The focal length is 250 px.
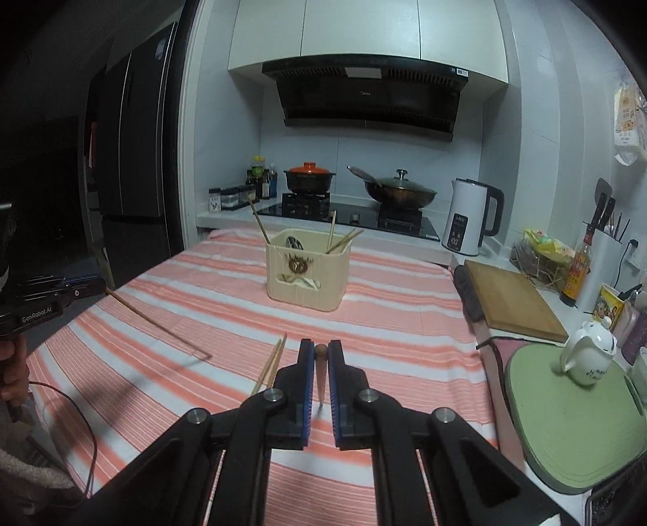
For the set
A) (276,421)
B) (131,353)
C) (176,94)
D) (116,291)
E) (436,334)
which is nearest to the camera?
(276,421)

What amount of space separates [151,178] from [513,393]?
4.544 feet

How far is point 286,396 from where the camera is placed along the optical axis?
0.079m

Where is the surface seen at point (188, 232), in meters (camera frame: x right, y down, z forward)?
(-0.567, -0.208, 0.961)

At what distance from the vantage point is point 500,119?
687mm

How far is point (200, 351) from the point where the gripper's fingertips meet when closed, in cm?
32.8

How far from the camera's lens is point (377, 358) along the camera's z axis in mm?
389

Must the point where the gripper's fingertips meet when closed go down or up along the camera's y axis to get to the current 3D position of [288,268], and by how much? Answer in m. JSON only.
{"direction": "up", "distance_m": 0.059}

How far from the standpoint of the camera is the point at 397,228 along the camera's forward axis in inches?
36.07

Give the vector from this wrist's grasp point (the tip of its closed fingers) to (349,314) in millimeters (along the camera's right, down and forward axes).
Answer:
(61, 34, 368)

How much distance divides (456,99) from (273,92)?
1.018m

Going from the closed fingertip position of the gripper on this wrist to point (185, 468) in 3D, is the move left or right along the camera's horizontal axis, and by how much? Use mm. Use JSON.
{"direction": "left", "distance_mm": 37}

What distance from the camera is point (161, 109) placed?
2.408 feet

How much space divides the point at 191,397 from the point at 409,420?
1.072 ft

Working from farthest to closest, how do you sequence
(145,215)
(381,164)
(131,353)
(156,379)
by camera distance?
(381,164) > (145,215) > (131,353) > (156,379)

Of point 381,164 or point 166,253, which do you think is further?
point 381,164

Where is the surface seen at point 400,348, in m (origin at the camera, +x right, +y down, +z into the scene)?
(0.143, 0.121, 0.409)

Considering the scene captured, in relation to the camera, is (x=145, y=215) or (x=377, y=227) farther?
(x=145, y=215)

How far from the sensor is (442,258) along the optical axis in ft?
2.438

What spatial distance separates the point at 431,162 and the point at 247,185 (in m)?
0.974

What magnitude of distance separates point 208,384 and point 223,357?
0.061 meters

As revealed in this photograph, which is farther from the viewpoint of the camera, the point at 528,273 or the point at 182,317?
the point at 528,273

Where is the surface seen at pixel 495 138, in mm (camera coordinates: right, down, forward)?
(798, -637, 774)

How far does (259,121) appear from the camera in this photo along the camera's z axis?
1.235 m

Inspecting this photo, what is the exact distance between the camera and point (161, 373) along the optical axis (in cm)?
31.5

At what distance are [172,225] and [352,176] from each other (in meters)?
0.949

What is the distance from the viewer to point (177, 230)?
0.952m
